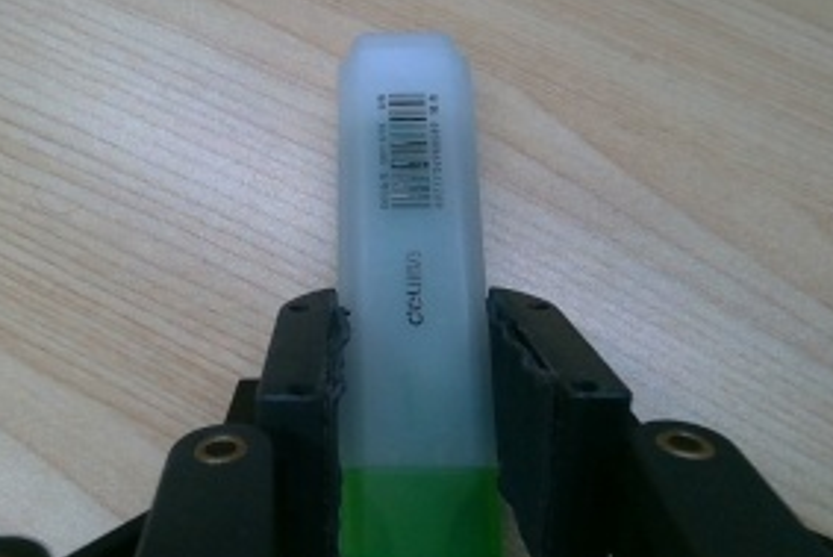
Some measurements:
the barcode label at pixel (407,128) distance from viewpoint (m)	0.113
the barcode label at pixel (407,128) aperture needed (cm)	1.0
